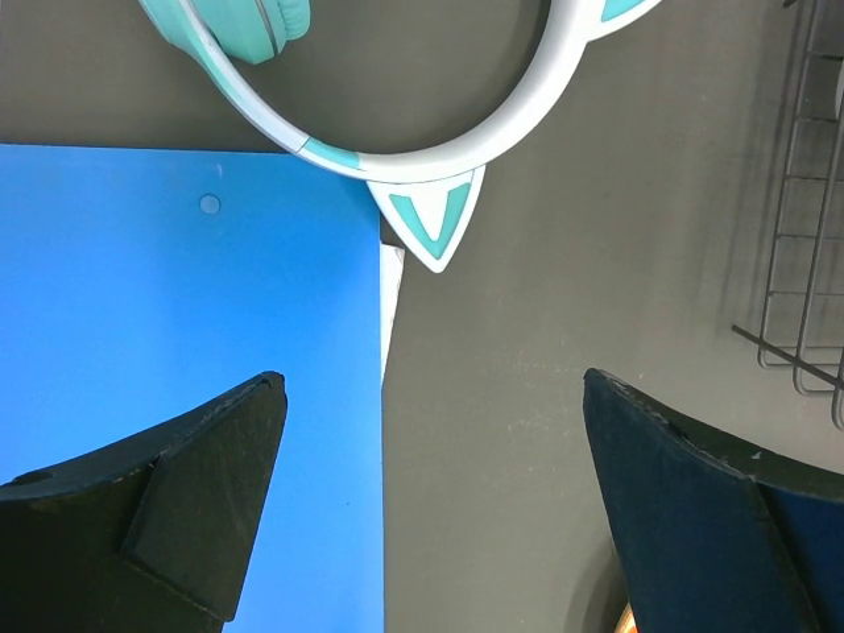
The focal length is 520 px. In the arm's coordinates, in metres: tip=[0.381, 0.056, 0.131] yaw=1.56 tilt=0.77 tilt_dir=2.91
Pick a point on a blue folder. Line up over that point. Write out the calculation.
Blue folder: pixel (168, 276)
Going straight down, the gripper lands at: (387, 329)
Gap right in the picture ~ -0.098 m
Gap up in the picture ~ 0.028 m
Picture right, in the arm's axes = (cos(yaw), sin(yaw)) = (cos(1.56), sin(1.56)) = (0.011, 1.000)
Picture up, in the arm's axes = (-sin(yaw), cos(yaw)) = (-1.000, 0.011)
Move = gap right * picture right + gap up * picture up = -0.098 * (0.011, 1.000) + 0.028 * (-1.000, 0.011) = (-0.029, -0.098) m
Goal = tip + move = (0.381, 0.056) + (-0.029, -0.098) = (0.352, -0.042) m
Length of the move = sqrt((-0.029)**2 + (-0.098)**2) = 0.102 m
Lined up before moving (within 0.02 m)? 0.102 >= 0.02, so no
